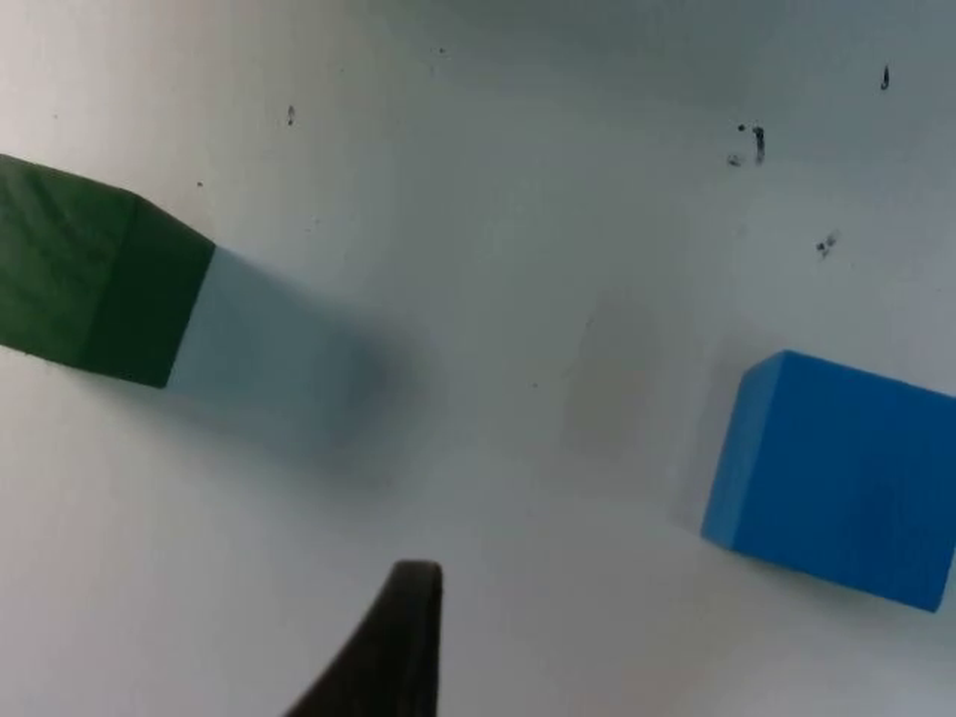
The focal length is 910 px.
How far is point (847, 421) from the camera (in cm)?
22.0
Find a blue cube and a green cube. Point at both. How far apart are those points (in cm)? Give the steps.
Blue cube: at (837, 475), depth ≈ 21.9 cm
Green cube: at (88, 286), depth ≈ 24.3 cm
Gap in the image plane ≈ 19.5 cm
Depth gap = 24.3 - 21.9 = 2.4 cm
Total distance = √(gap in the image plane² + depth gap²) = √(19.5² + 2.4²) = 19.6 cm
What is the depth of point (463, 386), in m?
0.281
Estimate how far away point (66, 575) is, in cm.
28.6
